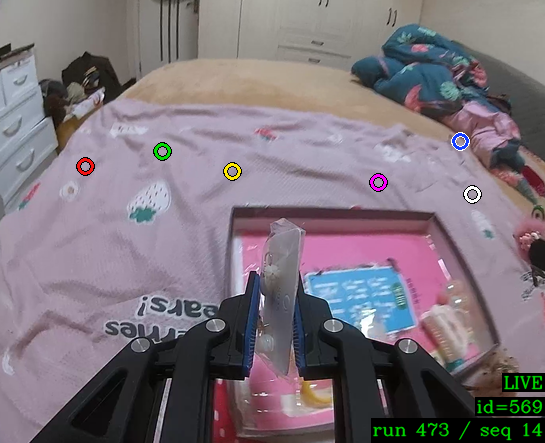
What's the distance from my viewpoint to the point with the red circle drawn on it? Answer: 0.319m
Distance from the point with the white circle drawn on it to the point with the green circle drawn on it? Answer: 0.654m
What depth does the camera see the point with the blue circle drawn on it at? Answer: 0.612m
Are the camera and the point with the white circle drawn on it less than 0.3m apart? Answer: no
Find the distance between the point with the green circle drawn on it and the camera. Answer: 0.377m
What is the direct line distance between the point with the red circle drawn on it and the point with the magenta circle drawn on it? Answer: 0.510m
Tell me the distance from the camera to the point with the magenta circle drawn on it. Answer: 0.389m
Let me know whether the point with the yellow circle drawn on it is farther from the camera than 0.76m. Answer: no
